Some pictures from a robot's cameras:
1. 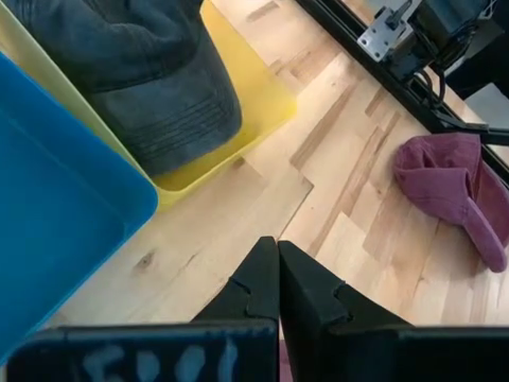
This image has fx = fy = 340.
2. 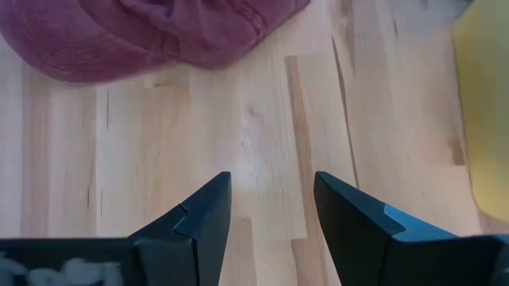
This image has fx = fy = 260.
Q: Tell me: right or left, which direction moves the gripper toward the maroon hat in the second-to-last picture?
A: Right.
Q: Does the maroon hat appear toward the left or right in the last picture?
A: Left.
